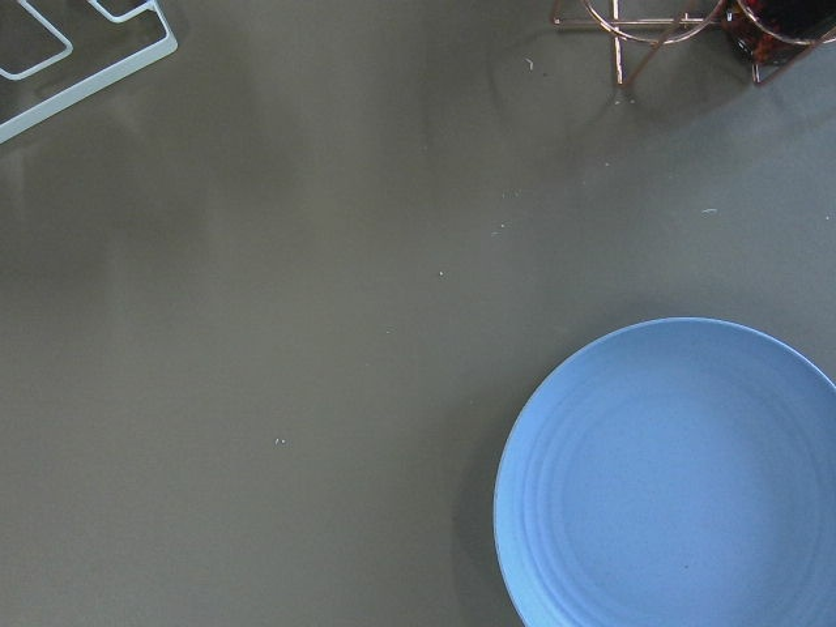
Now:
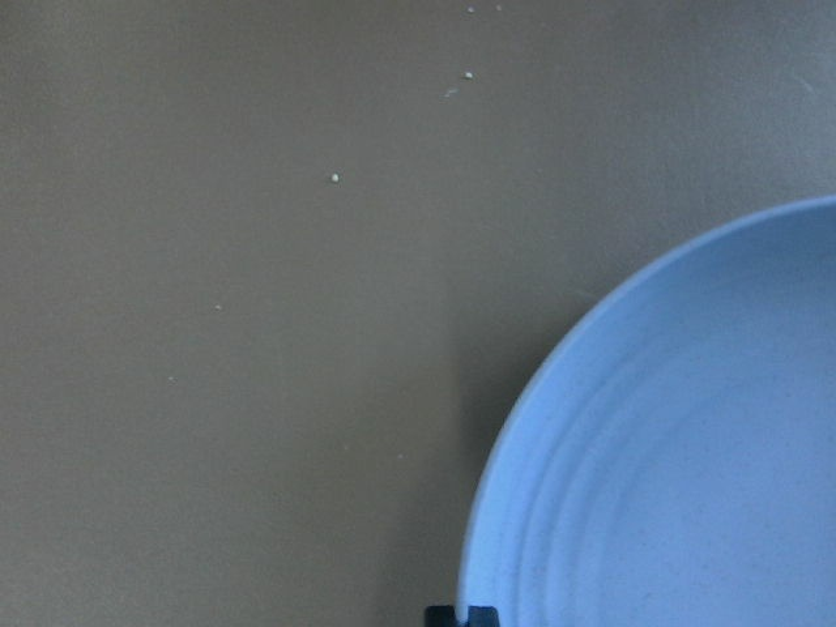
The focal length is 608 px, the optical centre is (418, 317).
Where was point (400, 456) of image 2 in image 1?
[472, 402]
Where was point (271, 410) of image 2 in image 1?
[412, 379]
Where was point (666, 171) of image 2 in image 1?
[598, 268]
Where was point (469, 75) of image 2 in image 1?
[503, 226]
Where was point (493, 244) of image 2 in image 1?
[515, 303]
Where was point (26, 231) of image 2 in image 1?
[303, 297]
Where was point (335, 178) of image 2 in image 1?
[442, 272]
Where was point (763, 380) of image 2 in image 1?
[645, 367]
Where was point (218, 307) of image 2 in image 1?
[388, 332]
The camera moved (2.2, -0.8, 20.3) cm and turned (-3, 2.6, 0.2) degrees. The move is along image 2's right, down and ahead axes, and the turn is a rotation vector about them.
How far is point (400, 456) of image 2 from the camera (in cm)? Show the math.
In image 1: (472, 402)
Lens distortion: small
Corrected for the turn = (472, 402) rotated by (3, -2.6, -0.2) degrees = (444, 369)
Parallax in y = 369 - 456 = -87 px
Pixels from centre = 369 - 317 = 52 px
Depth = (focal length * move down - pixels from centre * move ahead) / parallax = (608 * (-0.8) - 52 * 20.3) / (-87) = (-486.4 - 1055.6) / (-87) = -1542 / (-87) = 17.7 cm
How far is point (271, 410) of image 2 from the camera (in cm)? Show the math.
In image 1: (412, 379)
Lens distortion: small
Corrected for the turn = (412, 379) rotated by (3, -2.6, -0.2) degrees = (385, 347)
Parallax in x = 385 - 271 = 114 px
Pixels from centre = 385 - 418 = -33 px
Depth = (focal length * move right - pixels from centre * move ahead) / parallax = (608 * 2.2 - (-33) * 20.3) / 114 = (1337.6 - (-669.9)) / 114 = 2007.5 / 114 = 17.6 cm
